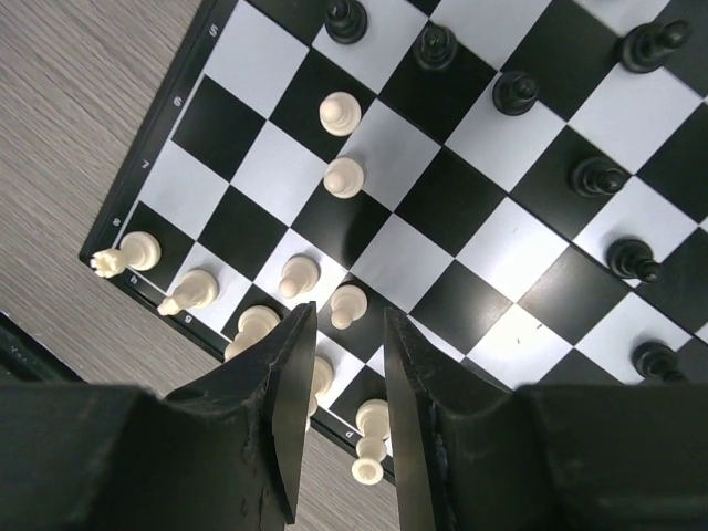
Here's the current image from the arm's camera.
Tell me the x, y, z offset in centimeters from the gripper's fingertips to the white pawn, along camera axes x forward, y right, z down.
(2.7, -0.1, -0.2)
